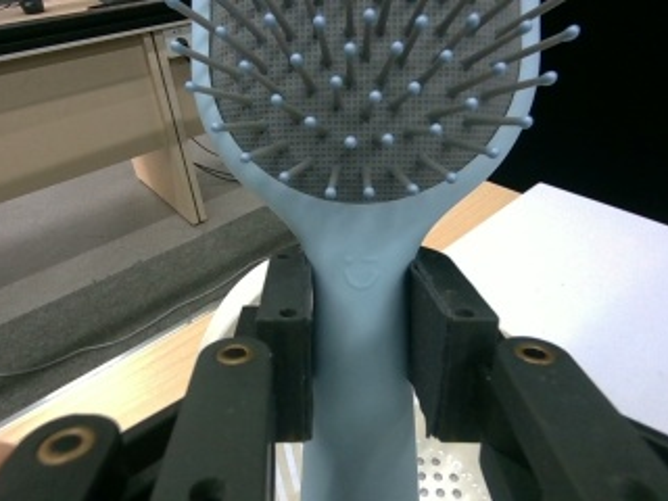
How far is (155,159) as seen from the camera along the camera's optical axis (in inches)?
68.13

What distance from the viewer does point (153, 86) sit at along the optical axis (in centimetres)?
136.6

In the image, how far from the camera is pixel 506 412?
67mm

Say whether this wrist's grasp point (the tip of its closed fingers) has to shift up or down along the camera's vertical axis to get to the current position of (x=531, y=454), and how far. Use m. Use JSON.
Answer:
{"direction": "down", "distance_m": 0.019}

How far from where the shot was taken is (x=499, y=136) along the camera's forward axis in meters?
0.085

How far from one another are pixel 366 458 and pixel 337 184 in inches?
2.25

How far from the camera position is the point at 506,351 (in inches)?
2.88

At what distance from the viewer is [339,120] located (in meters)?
0.085

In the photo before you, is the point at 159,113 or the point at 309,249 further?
the point at 159,113

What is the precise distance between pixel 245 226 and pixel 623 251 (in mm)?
1434

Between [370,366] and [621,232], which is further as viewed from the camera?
[621,232]

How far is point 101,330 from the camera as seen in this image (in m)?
1.300

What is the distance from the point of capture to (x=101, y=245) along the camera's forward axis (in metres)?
1.634

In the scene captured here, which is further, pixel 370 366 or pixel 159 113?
pixel 159 113

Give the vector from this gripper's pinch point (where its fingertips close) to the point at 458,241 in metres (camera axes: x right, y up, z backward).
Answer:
(0.109, 0.016, -0.309)

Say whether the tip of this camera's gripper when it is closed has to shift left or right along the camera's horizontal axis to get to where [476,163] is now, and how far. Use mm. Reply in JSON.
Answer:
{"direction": "right", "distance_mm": 21}

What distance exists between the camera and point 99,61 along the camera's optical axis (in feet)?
4.055

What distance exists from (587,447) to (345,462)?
54 mm

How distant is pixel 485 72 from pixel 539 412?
59 mm

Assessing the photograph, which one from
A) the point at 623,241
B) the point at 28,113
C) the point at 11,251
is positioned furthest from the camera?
the point at 11,251

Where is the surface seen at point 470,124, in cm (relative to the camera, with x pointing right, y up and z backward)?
(2.5, 2.3, -8.5)

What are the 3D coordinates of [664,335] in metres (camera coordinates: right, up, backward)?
(0.233, -0.060, -0.324)

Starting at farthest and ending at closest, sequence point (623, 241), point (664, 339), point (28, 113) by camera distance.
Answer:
point (28, 113), point (623, 241), point (664, 339)

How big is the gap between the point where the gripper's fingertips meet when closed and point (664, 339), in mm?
310

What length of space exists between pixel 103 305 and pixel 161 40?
819 millimetres

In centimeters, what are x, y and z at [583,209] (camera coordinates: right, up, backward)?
(24.6, 4.0, -45.3)

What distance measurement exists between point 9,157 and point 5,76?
0.213 m
